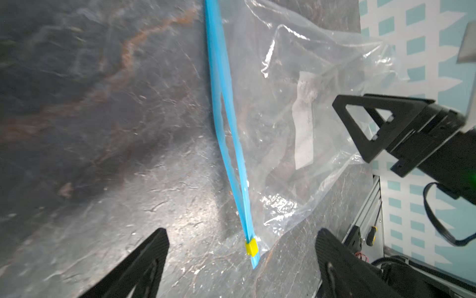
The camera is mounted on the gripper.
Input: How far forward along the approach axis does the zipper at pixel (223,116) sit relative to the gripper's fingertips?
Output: About 4.3 inches along the axis.
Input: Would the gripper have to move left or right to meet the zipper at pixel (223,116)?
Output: The zipper at pixel (223,116)? left.
